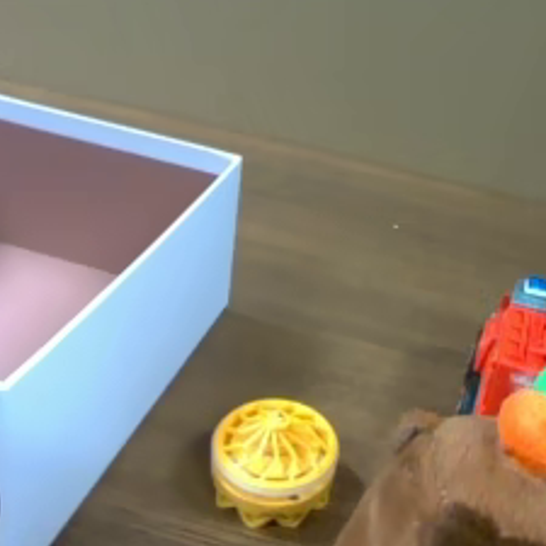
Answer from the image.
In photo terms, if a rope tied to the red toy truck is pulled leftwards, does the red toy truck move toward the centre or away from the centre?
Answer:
Toward the centre
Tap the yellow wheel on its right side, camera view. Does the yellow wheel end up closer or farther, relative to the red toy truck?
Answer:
Farther
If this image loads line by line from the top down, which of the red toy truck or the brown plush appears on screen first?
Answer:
The red toy truck
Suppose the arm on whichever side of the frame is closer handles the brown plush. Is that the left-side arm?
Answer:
No
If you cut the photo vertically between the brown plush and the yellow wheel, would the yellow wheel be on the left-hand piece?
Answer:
Yes
